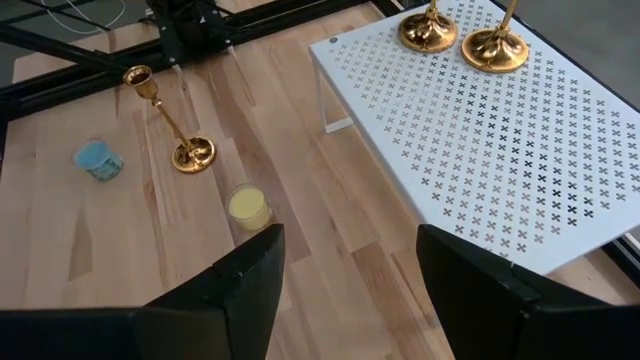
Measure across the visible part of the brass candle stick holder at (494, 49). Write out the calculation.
True span ≈ 5.0 cm
Edges: (491, 29), (519, 66)
Span in pixels = √((519 − 491)² + (66 − 29)²) = 46 px
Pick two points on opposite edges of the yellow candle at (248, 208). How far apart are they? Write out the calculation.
True span ≈ 4.7 cm
Edges: (237, 220), (263, 194)
Span in pixels = √((263 − 237)² + (220 − 194)²) = 37 px
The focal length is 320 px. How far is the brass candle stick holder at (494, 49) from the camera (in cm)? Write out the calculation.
Depth = focal length × true span / span in pixels = 320 × 5.0 / 46 = 34.8 cm
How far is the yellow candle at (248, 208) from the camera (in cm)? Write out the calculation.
Depth = focal length × true span / span in pixels = 320 × 4.7 / 37 = 40.6 cm
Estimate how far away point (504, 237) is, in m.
0.244
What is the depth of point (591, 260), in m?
0.380
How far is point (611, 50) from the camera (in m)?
1.858
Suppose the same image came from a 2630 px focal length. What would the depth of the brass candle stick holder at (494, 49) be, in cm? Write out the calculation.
Depth = focal length × true span / span in pixels = 2630 × 5.0 / 46 = 285.9 cm
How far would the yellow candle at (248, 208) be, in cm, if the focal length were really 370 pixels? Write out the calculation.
Depth = focal length × true span / span in pixels = 370 × 4.7 / 37 = 47.0 cm
